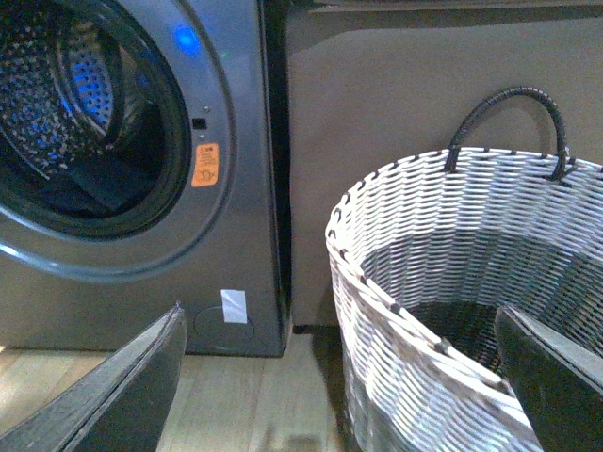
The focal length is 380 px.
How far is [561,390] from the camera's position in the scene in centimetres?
7.4

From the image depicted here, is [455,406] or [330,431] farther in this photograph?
[330,431]

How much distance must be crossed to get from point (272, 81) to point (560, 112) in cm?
28.7

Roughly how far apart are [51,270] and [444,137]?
1.931 ft

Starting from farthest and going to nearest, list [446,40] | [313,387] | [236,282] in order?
[313,387] → [236,282] → [446,40]

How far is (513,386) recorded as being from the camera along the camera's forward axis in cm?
9.3

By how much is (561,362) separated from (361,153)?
0.353 meters

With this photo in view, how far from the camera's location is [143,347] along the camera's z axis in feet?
0.275

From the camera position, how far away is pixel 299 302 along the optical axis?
573 millimetres

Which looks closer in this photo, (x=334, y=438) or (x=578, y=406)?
(x=578, y=406)

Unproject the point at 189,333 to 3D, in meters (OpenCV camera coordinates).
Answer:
(-0.180, 0.166, 0.600)

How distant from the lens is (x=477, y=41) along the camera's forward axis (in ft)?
1.119

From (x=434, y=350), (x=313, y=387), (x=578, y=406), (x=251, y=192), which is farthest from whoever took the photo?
(x=313, y=387)

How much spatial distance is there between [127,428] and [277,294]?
18.32 inches

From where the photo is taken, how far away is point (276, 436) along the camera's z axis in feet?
1.903

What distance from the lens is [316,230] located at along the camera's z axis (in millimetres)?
484

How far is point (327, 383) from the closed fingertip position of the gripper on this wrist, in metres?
0.585

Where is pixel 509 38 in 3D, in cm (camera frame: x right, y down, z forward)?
(18.8, -17.5, 33.7)

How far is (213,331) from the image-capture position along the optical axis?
592mm

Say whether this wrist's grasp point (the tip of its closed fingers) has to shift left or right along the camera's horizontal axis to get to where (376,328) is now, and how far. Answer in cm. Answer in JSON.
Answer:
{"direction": "right", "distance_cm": 4.2}

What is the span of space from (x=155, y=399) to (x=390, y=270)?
444 millimetres

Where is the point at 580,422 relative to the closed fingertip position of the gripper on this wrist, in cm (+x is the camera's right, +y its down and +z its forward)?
(4.5, 1.4, -3.0)

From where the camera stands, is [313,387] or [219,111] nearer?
[219,111]

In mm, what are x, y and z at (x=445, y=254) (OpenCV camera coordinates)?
(192, 32, 500)

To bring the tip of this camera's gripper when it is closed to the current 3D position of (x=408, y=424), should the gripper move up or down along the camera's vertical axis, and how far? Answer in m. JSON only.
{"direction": "down", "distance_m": 0.120}

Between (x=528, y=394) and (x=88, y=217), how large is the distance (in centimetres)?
59.2

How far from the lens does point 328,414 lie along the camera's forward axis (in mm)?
601
